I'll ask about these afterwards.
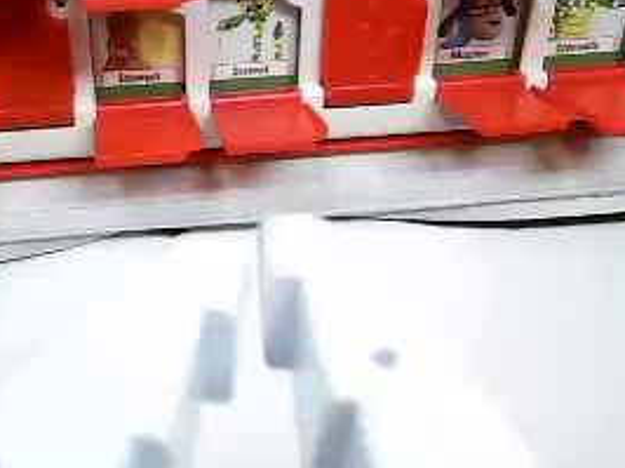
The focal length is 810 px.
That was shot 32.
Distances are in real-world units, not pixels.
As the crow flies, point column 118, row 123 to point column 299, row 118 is 2 inches.
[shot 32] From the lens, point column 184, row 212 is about 9 inches away.
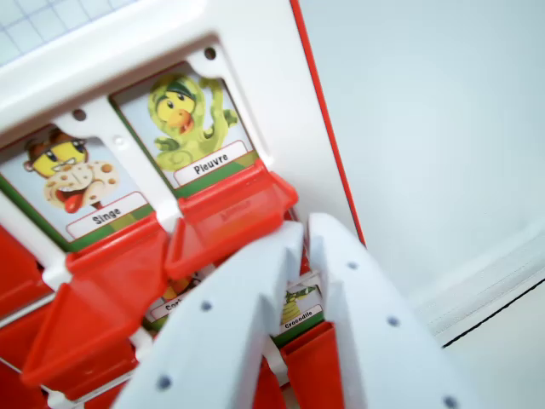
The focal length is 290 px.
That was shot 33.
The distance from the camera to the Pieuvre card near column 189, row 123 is 3 inches.
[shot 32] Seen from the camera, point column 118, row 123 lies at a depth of 8 inches.
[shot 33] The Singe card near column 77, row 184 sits 3 inches from the camera.
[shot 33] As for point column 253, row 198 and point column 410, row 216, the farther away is point column 410, row 216.
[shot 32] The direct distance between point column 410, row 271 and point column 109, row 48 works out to 4 inches.
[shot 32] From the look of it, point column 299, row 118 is 8 inches from the camera.
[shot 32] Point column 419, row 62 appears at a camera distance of 9 inches.
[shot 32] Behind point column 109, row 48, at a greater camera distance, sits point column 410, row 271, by 2 inches.
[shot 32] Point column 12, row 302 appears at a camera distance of 9 inches.
